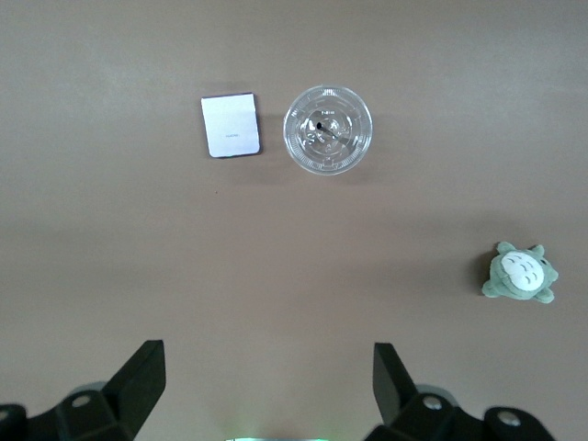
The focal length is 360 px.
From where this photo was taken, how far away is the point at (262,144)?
~53.8 cm.
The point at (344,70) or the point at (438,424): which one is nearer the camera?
The point at (438,424).
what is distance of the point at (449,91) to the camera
~52.4 cm.
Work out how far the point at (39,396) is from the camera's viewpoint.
~63.9 cm.
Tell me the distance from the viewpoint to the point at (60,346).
~61.6 cm.
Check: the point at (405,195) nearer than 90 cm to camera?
Yes.
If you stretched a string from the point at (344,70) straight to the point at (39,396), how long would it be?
~76.8 cm.
